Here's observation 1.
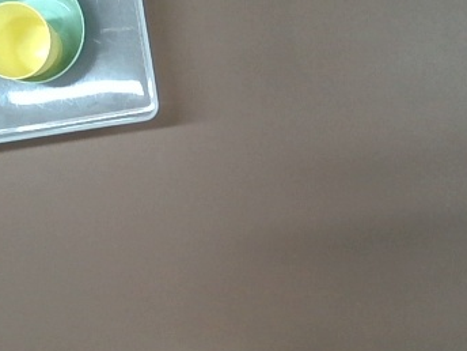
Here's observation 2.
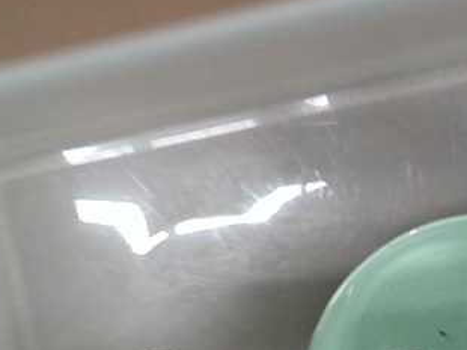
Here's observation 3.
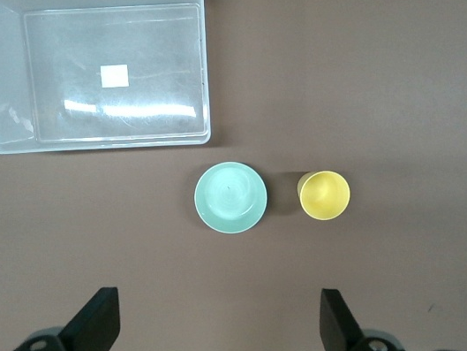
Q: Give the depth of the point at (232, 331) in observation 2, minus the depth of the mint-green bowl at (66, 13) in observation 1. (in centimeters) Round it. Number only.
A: -37
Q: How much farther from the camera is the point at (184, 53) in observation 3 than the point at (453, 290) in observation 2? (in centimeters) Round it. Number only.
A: 36
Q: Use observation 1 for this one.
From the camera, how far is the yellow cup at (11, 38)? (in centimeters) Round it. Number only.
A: 55
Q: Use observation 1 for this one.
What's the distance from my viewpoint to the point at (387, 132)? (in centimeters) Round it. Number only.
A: 64
